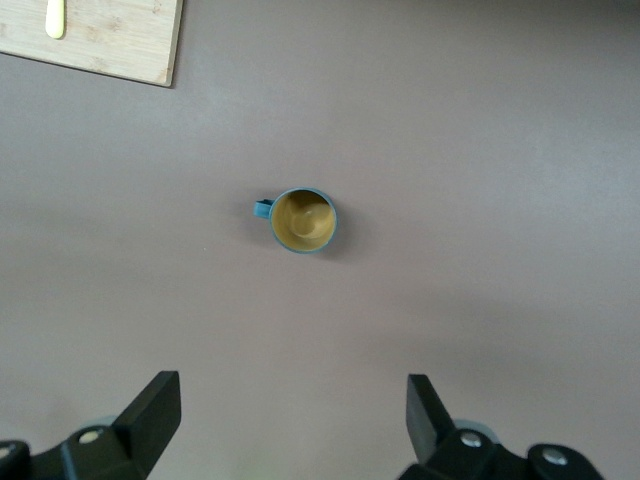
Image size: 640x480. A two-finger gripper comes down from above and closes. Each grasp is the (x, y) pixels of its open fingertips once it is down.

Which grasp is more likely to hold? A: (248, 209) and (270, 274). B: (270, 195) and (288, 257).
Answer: B

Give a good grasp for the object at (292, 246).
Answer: [[272, 197], [299, 260]]

